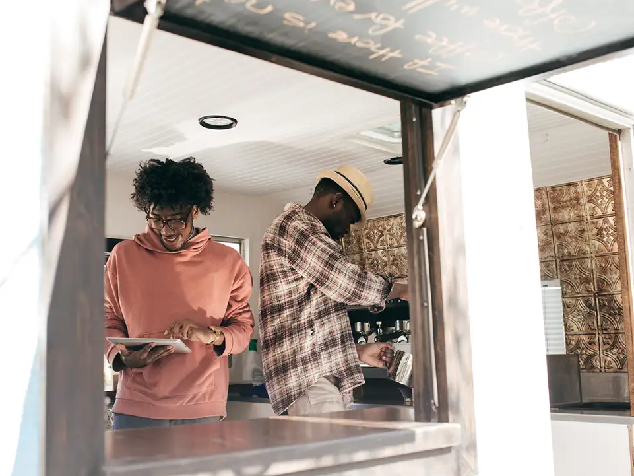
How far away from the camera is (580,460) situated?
3.14m

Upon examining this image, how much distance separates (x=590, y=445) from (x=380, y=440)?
2380mm

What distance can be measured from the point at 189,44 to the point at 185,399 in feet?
4.92

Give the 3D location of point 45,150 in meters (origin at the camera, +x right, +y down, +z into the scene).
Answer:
(-0.27, -0.09, 0.69)

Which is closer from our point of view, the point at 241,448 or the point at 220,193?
the point at 241,448

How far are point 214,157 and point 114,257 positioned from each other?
8.29 feet

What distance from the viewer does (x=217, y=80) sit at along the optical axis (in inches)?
120

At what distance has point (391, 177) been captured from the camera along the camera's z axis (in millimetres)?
4597

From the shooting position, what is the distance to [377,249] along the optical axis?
213 inches

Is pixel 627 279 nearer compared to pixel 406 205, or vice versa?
pixel 406 205

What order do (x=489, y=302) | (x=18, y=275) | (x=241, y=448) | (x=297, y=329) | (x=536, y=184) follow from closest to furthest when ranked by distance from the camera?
(x=18, y=275), (x=241, y=448), (x=489, y=302), (x=297, y=329), (x=536, y=184)

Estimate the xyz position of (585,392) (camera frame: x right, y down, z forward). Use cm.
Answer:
(156, 90, 423)

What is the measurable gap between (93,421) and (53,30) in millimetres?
400

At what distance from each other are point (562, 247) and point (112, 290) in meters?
3.44

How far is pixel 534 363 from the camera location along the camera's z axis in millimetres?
1643

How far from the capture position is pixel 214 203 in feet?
15.9

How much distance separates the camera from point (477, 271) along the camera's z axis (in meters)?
1.47

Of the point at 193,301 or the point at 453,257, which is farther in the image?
the point at 193,301

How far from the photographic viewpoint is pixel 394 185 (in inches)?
187

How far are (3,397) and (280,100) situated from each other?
8.99 feet

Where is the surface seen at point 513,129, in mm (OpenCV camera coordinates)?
(470, -259, 1725)

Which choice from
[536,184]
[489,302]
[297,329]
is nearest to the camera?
[489,302]

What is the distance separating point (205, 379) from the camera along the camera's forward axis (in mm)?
1677
